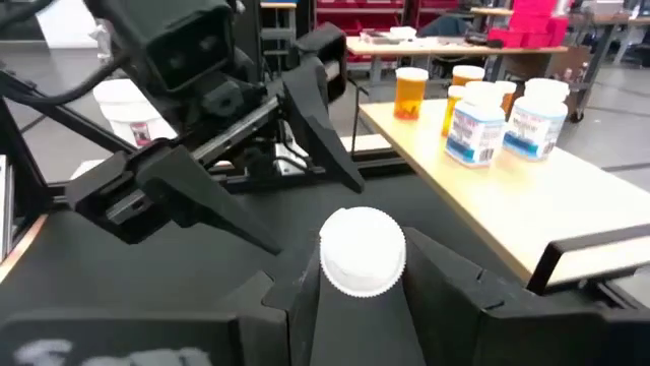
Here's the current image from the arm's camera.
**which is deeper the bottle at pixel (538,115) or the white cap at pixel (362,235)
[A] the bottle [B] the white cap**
A

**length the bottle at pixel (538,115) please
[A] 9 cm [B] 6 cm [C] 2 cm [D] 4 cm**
A

